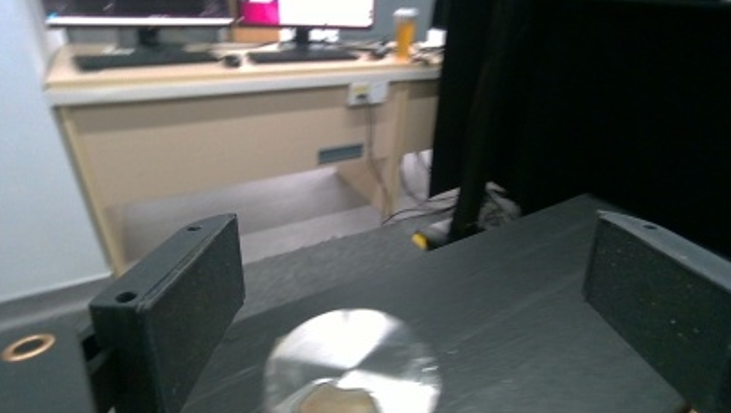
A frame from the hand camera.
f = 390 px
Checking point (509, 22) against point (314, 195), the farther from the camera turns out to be point (314, 195).
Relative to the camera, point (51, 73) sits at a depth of 1.3m.
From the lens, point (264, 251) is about 1.8m away.
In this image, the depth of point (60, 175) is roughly 1.3m.
